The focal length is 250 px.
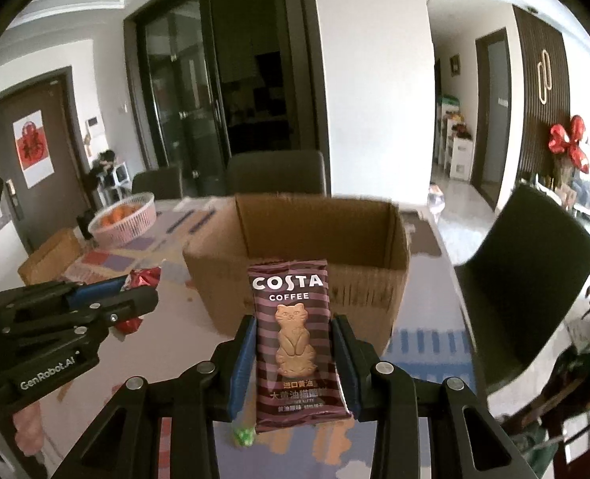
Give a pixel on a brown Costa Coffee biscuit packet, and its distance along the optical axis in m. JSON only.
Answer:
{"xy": [295, 339], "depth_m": 0.109}

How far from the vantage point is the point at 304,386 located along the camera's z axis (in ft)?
0.321

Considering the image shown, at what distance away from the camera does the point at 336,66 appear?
106.5 centimetres

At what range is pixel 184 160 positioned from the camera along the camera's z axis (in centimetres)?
181.8

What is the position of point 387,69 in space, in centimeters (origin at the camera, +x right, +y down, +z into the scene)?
(48.0, -90.6, 99.8)

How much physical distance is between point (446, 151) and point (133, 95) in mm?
3886

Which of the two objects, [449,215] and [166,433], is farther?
[449,215]

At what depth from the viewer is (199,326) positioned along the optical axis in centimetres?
34.5

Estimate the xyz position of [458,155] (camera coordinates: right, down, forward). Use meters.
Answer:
(2.253, -1.206, 2.700)

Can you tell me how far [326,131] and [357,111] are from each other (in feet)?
0.716

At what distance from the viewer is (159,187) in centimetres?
91.0

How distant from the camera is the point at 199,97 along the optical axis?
1.477m

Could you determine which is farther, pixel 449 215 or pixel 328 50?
pixel 449 215

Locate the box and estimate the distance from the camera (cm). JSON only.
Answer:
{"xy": [364, 296], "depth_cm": 20.9}

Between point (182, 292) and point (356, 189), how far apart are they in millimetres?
1238

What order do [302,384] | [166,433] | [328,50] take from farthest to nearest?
[328,50] → [166,433] → [302,384]

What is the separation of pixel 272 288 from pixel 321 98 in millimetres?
1347

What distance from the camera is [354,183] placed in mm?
1412

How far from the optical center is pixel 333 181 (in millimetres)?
1447
